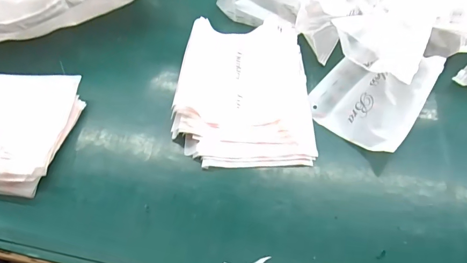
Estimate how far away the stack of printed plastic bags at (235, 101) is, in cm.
51.1
